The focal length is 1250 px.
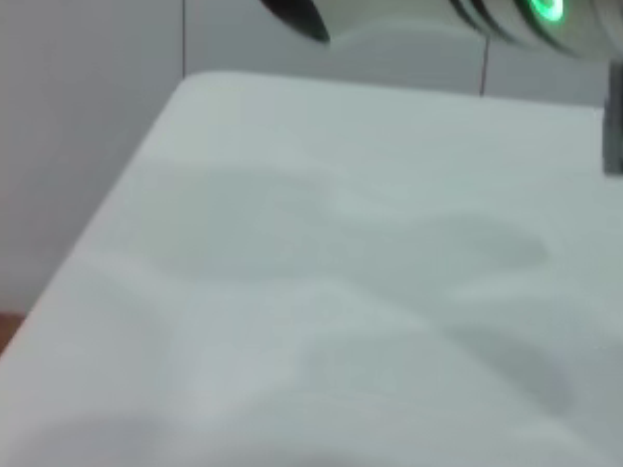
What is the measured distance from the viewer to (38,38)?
57.16 inches

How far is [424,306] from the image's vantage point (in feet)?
1.66

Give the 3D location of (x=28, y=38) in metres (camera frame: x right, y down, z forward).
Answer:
(-0.317, -0.220, 1.456)

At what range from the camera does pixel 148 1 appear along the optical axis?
1.40 m

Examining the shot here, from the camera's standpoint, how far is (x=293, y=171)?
61.4 centimetres

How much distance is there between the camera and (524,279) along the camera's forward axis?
0.53m

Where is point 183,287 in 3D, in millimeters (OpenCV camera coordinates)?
(-51, 22, 508)

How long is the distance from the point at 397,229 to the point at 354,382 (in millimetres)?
128

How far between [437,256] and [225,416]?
151mm

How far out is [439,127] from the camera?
677 millimetres

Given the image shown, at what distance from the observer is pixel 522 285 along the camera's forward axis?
1.737ft

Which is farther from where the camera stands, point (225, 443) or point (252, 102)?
point (252, 102)

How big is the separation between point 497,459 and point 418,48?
961 mm

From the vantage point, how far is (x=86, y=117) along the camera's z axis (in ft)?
4.86

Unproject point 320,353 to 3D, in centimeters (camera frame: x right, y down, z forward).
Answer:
(0.3, 4.5, 46.9)

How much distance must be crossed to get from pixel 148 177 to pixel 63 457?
21.2 centimetres

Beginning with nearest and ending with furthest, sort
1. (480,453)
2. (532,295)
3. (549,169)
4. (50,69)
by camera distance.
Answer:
(480,453), (532,295), (549,169), (50,69)

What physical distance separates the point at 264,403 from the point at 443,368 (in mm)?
71

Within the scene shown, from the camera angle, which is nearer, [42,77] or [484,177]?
[484,177]

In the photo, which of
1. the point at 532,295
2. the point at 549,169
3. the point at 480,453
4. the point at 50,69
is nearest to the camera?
the point at 480,453

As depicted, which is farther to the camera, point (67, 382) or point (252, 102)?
point (252, 102)

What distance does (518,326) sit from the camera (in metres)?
0.50

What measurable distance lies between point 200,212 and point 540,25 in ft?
0.94
